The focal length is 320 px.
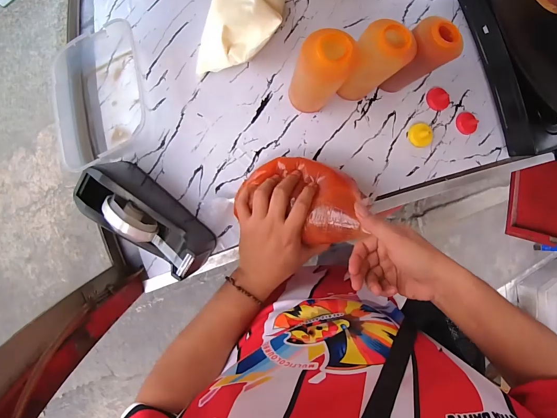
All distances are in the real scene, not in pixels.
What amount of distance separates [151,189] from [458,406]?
45.6 centimetres

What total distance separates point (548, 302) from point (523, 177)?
3.301 ft

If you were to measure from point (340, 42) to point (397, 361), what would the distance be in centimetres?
32.2

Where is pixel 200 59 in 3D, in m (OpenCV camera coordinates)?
(-0.124, -0.222, 0.433)

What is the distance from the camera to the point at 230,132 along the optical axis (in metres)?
0.459

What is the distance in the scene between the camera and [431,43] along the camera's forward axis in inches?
11.64

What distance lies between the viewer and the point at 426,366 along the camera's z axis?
26.2cm

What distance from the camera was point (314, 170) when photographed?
16.76 inches

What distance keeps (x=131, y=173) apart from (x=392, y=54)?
384 mm

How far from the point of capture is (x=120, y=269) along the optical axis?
44.4 centimetres

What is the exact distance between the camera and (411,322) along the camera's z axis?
0.376m

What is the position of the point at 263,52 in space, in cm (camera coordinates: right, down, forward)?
(-3.3, -23.7, 45.0)

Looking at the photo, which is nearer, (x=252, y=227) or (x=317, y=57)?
(x=317, y=57)

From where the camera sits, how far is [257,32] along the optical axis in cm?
40.9

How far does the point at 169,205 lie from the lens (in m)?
0.447

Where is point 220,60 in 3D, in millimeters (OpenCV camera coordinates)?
(-91, -212, 422)

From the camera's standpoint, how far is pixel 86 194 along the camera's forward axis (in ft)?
1.178

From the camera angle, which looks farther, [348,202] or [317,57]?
[348,202]

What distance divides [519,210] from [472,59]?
1.143m

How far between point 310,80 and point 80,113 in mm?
383
